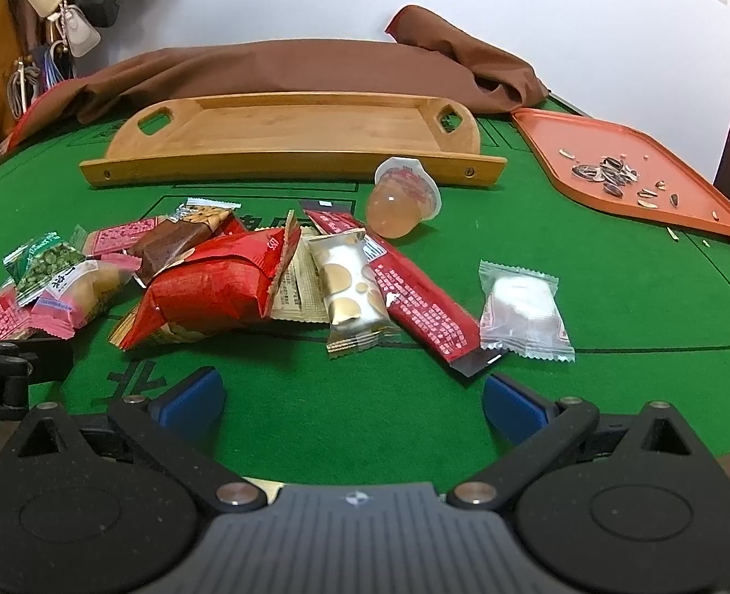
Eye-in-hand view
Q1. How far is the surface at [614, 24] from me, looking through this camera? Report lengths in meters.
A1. 0.787m.

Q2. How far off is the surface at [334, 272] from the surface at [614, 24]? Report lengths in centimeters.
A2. 118.8cm.

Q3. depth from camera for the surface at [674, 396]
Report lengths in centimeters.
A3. 15.6cm.

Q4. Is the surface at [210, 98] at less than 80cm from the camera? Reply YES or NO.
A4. YES.

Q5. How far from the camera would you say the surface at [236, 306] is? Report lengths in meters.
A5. 0.146m.

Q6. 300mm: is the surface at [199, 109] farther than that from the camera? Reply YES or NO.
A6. YES.

